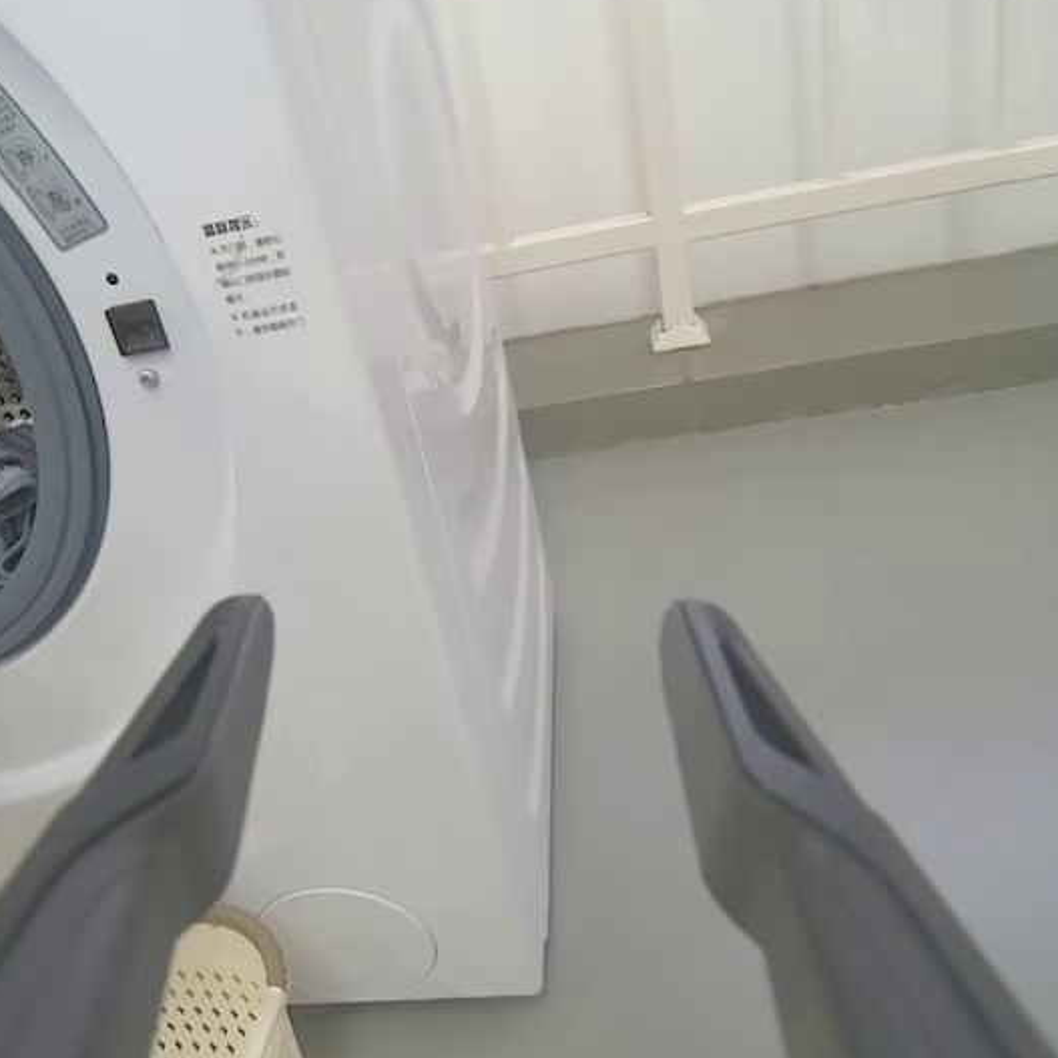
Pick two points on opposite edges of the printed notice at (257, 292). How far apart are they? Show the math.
Actual size ≈ 4.6 cm
Edges: (238, 217), (268, 336)
Apparent size = √((268 − 238)² + (336 − 217)²) = 123 px
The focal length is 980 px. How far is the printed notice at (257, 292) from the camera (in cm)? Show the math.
Distance from the camera = focal length × actual size / apparent size = 980 × 4.6 / 123 = 36.7 cm
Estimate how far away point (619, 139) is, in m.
1.085
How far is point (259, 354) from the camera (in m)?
0.383
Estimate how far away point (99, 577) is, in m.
0.470
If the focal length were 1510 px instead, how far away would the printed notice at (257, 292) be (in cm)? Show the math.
Distance from the camera = focal length × actual size / apparent size = 1510 × 4.6 / 123 = 56.5 cm
